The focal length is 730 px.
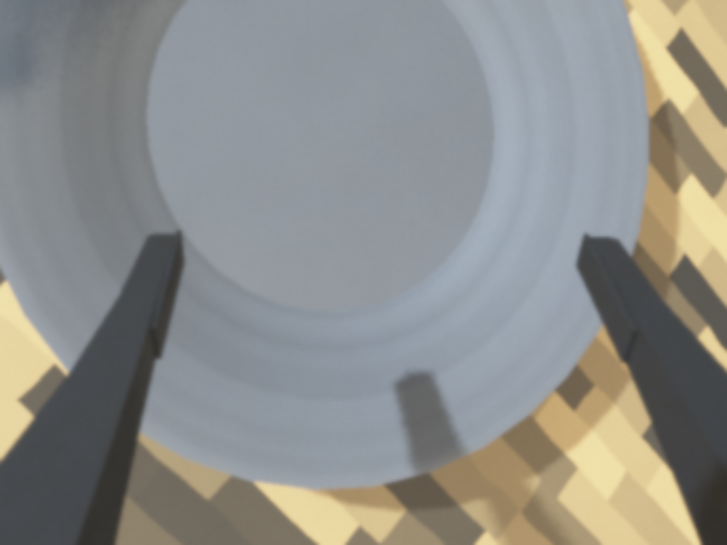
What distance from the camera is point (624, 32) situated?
0.185 meters

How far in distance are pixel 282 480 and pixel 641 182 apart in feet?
0.377

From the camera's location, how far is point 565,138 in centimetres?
19.0

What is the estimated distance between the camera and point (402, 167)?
7.11 inches

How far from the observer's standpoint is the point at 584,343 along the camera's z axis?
0.603ft

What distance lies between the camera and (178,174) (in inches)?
6.21

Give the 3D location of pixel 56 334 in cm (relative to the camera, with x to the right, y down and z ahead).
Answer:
(-5.7, 1.1, 13.3)

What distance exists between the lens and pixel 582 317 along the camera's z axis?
0.185 metres

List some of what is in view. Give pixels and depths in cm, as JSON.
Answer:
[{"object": "plate", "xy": [309, 113], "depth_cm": 17.0}]

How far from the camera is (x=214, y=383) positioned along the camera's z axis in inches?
6.02

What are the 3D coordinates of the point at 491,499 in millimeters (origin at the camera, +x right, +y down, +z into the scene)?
(33, 58, 201)

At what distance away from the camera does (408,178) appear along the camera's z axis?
0.595ft
